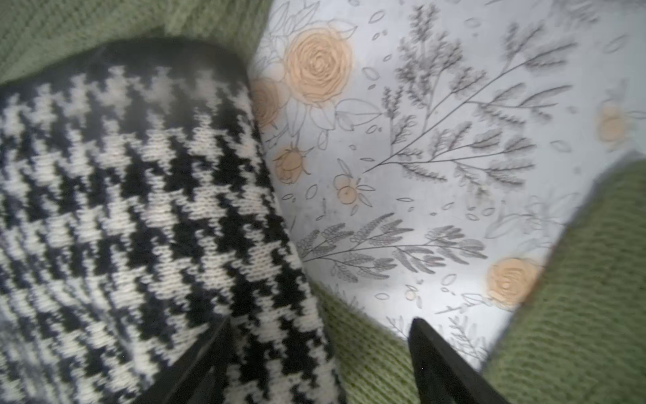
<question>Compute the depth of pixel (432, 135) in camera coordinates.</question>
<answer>5.0in</answer>
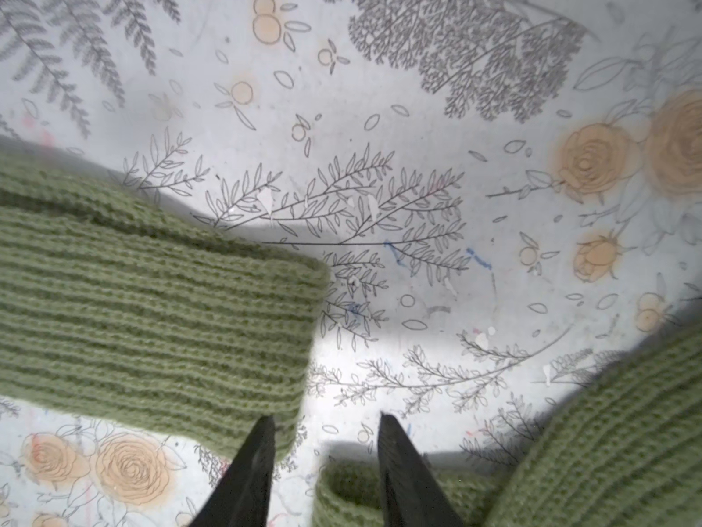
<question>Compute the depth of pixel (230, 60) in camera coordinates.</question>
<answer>4.5in</answer>
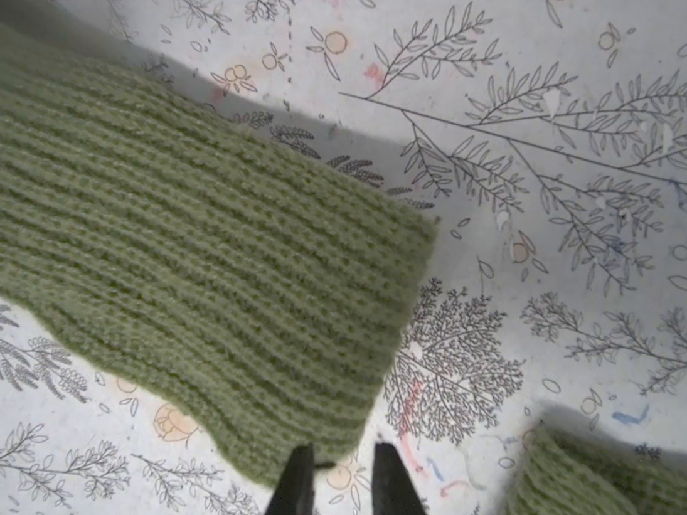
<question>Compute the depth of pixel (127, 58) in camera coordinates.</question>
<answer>6.7in</answer>
